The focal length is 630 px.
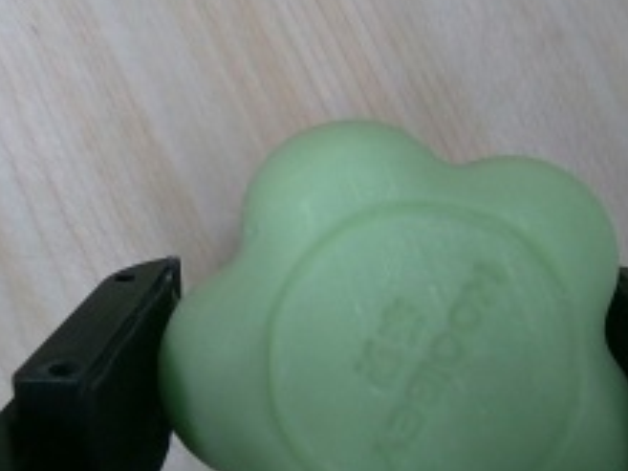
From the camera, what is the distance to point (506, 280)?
0.236 feet

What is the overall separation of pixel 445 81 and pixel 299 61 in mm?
29

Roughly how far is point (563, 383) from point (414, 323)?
2.0 centimetres

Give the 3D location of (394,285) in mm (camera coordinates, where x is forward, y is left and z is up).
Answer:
(71, -9, -6)

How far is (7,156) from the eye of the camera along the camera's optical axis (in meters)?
0.124

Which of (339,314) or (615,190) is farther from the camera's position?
(615,190)

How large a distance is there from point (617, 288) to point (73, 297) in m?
0.098

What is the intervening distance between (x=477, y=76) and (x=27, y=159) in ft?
0.297

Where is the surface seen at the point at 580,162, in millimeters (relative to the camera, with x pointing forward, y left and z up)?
(125, -54, 15)

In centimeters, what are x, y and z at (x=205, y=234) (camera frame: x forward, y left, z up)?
(12.4, 2.1, 0.0)

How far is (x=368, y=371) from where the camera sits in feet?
0.231

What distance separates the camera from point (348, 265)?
7.1cm

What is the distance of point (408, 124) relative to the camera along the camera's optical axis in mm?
124

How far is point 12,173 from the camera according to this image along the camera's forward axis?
0.406 feet

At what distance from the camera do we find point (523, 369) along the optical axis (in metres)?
0.071

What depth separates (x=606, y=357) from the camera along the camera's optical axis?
0.259 ft

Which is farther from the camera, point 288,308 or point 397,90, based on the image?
point 397,90

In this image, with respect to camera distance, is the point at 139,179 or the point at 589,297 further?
the point at 139,179

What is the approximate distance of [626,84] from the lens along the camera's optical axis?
124 mm

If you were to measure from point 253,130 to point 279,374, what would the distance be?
0.065 metres

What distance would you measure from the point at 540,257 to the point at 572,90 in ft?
0.211
